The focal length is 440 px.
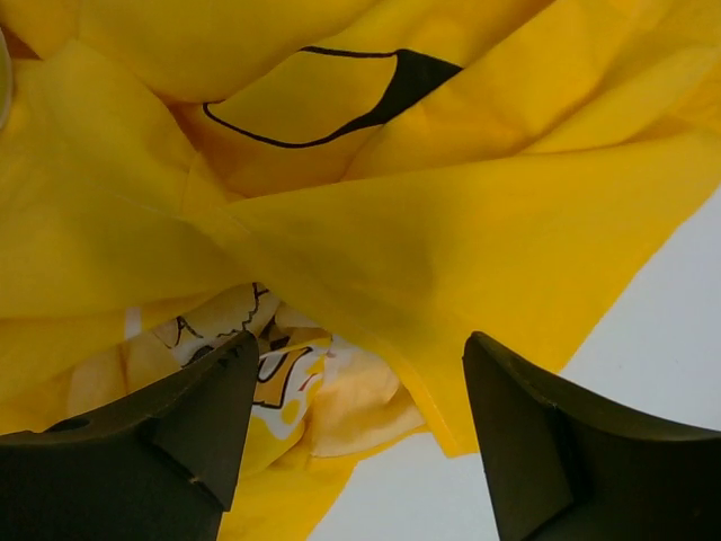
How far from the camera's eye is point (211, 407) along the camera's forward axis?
10.2 centimetres

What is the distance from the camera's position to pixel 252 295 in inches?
7.49

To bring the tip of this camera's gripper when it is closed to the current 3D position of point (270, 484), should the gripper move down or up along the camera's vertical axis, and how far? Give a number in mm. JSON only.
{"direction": "down", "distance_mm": 90}

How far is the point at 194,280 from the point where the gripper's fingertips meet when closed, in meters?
0.063

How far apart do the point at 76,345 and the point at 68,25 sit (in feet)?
0.386

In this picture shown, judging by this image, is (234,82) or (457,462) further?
(457,462)

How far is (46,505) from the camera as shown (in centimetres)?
5.4

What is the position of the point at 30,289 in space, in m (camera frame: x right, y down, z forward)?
(-0.114, 0.005, 0.149)

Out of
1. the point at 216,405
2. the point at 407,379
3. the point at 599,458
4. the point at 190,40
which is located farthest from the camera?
the point at 407,379

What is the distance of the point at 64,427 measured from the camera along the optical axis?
0.073 m

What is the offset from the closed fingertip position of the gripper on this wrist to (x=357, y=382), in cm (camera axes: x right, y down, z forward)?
(-0.2, 3.2, 7.8)

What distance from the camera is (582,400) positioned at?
0.281 feet

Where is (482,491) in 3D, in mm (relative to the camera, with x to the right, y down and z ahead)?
(75, 140, 282)

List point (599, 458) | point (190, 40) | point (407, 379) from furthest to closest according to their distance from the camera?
1. point (407, 379)
2. point (190, 40)
3. point (599, 458)

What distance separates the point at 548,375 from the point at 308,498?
7.49 inches

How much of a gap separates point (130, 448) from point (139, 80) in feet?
0.428

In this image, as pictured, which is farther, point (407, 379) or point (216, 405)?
point (407, 379)

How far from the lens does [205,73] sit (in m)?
0.154

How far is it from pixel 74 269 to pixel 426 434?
0.659ft

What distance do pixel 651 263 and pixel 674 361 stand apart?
0.243 ft

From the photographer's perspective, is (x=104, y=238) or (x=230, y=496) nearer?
(x=230, y=496)

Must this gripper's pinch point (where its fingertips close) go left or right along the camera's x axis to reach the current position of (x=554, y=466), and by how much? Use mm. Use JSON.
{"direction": "right", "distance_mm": 36}

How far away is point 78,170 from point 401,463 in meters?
0.223

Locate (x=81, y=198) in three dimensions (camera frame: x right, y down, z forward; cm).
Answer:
(-9.4, -2.5, 14.4)

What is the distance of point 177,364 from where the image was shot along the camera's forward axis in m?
0.200

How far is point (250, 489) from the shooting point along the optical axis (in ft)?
0.784

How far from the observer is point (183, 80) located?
0.153 metres
